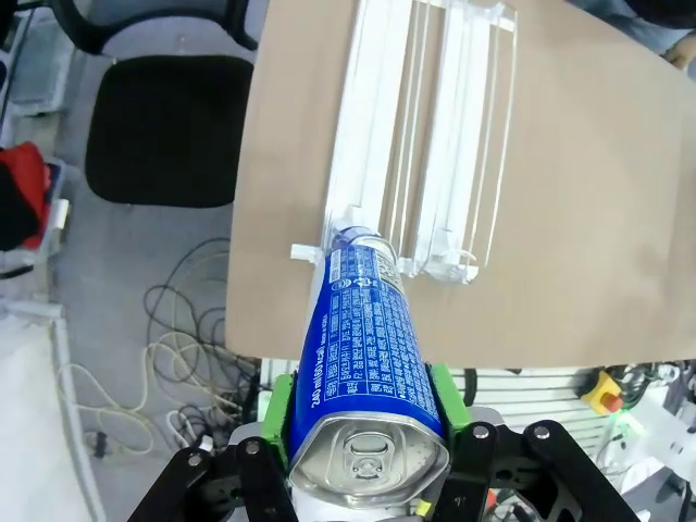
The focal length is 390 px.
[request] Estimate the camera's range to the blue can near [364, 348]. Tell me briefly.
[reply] 12.5 cm from the camera.
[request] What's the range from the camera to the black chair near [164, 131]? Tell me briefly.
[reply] Maybe 86.9 cm.
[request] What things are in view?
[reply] A blue drink can, a gripper, clear and white plastic rails, a tan table, a black chair, tangled cables and a red and yellow button.
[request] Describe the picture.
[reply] A gripper with green pads holds a blue drink can at the edge of a tan table with clear plastic rails on it, with a black chair and tangled cables on the floor nearby.
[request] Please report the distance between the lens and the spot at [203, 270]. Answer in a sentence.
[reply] It's about 136.2 cm away.
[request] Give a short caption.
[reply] Gripper holding a blue can by plastic rails
